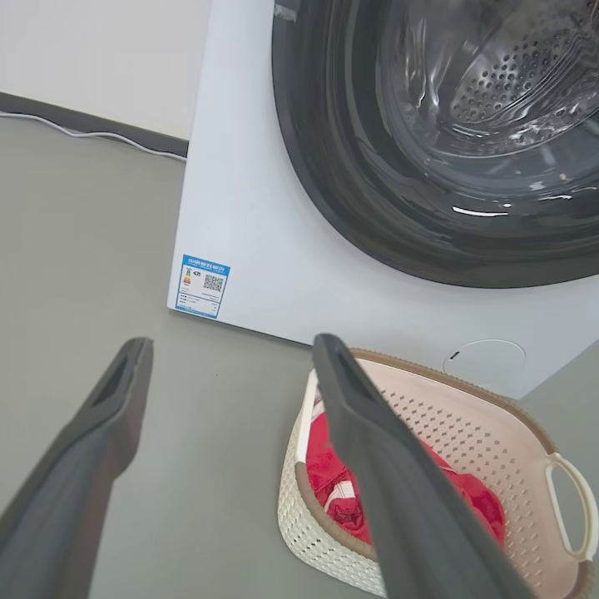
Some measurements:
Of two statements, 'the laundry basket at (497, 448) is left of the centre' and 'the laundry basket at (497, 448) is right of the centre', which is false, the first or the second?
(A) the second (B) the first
(B) the first

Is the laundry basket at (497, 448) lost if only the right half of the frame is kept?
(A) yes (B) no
(B) no

